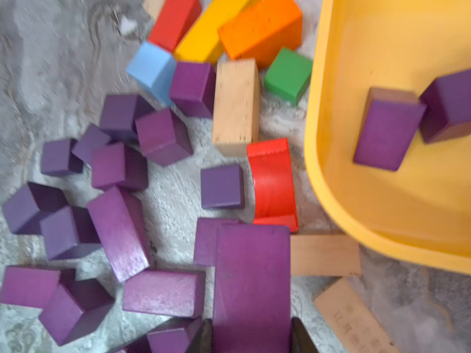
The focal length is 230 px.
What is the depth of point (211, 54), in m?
0.20
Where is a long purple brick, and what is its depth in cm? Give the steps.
Location: (114, 209)
Endpoints: (108, 190), (140, 271)
Apparent size = √((140 - 108)² + (271 - 190)²) = 87 px
Physical size ≈ 6.4 cm
Distance from the camera = focal length · physical size / apparent size = 230 · 6.4 / 87 = 16.9 cm
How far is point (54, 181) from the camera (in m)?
0.22
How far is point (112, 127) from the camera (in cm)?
18.1
